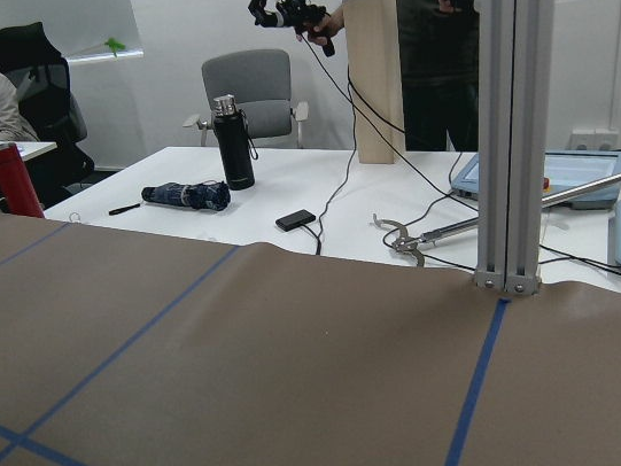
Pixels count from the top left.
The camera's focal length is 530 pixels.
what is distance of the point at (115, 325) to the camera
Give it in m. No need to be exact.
0.55 meters
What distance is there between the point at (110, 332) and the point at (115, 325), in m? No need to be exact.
0.01 meters
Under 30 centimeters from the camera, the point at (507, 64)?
no
